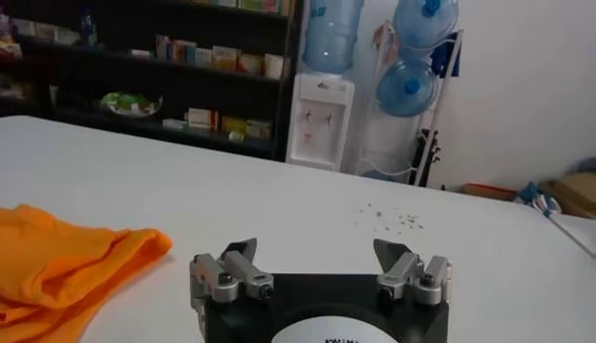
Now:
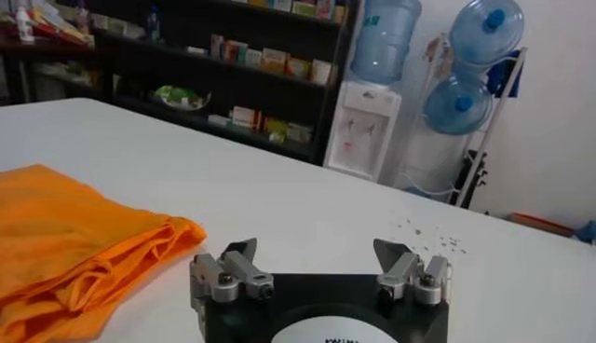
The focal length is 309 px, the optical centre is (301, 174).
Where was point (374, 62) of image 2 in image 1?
[325, 53]
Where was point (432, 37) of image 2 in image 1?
[377, 25]
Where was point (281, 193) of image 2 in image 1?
[245, 193]
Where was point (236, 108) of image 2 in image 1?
[190, 110]
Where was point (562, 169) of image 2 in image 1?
[504, 139]
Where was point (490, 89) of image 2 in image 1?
[434, 70]
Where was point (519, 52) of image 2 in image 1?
[456, 34]
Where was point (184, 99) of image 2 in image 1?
[134, 105]
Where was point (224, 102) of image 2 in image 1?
[178, 104]
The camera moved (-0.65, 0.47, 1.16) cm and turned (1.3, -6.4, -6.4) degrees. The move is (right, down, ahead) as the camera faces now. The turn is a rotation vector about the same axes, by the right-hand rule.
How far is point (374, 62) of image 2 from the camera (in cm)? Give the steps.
Same point in image 1: (325, 53)
Lens distortion: small
Corrected for the turn = (325, 53) rotated by (-1.3, 6.4, 6.4) degrees = (373, 64)
Parallax in y = 64 - 62 = 2 px, too small to triangulate
Depth ~ 147.8 cm
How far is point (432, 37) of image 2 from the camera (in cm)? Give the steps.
Same point in image 1: (377, 25)
Lens distortion: small
Corrected for the turn = (377, 25) rotated by (-1.3, 6.4, 6.4) degrees = (430, 40)
Parallax in y = 40 - 37 = 3 px, too small to triangulate
Depth ~ 161.0 cm
